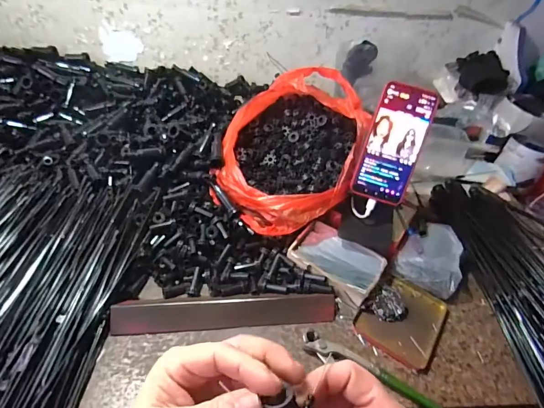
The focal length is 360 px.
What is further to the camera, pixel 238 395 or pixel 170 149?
pixel 170 149

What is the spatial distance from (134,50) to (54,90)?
0.180 meters

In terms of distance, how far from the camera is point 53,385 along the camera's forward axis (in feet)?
1.243

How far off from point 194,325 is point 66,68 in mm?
597

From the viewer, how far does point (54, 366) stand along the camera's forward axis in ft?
1.275

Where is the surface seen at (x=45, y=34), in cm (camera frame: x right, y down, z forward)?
(-46.1, -34.4, 72.8)

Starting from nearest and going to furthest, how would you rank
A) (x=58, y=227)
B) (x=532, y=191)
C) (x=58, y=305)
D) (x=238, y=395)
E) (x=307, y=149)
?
(x=238, y=395) → (x=58, y=305) → (x=58, y=227) → (x=307, y=149) → (x=532, y=191)

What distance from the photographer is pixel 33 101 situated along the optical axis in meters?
0.691

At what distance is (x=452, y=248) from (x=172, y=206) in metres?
0.433

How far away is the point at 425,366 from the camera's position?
45.0cm

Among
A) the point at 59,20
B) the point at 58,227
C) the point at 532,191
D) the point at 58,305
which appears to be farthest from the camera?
the point at 532,191

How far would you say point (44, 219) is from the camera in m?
0.485

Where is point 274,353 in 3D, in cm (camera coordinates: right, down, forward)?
(0.2, 9.0, 21.5)

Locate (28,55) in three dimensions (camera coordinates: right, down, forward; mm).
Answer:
(-505, -308, 741)

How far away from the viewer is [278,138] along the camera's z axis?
60.6 cm

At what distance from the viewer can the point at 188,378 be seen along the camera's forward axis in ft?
0.693

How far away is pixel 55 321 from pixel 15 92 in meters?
0.501

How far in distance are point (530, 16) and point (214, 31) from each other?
69.6 cm

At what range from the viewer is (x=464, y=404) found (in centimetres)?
42.5

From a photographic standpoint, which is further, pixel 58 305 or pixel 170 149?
pixel 170 149

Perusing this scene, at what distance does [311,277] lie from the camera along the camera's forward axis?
501mm

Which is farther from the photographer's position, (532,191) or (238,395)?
(532,191)

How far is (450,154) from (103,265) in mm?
662
